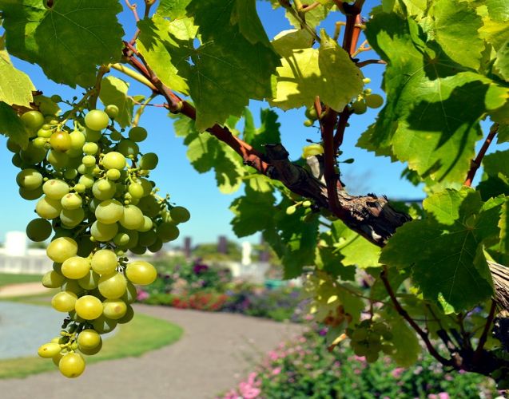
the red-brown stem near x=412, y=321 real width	0.6 centimeters.
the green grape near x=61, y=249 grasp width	1.4 centimeters.
